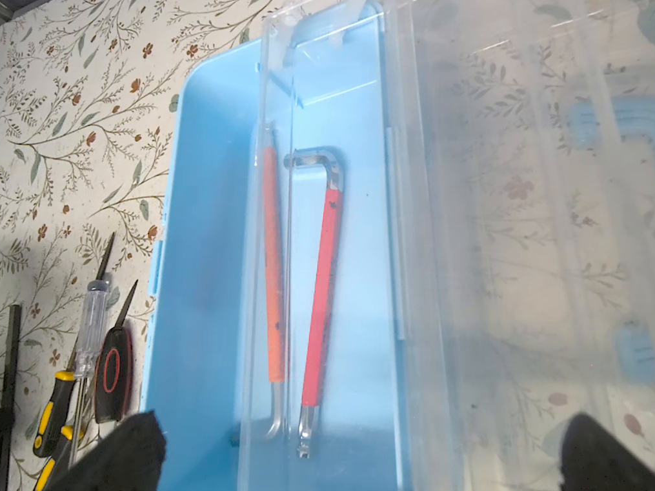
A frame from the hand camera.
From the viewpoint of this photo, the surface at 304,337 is 291 millimetres away.
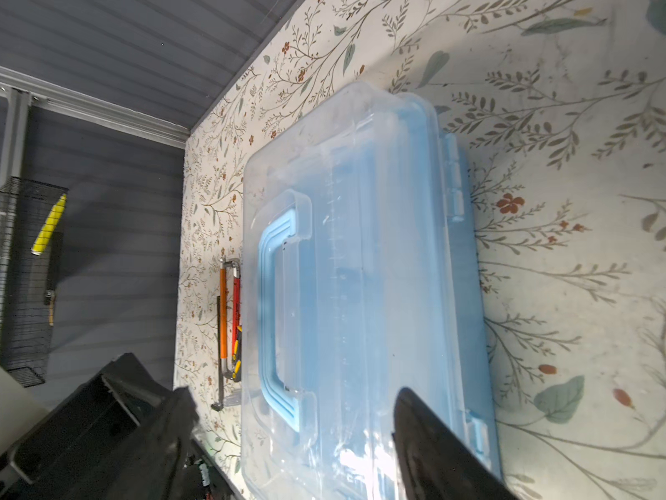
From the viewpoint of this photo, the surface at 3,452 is 132 millimetres away.
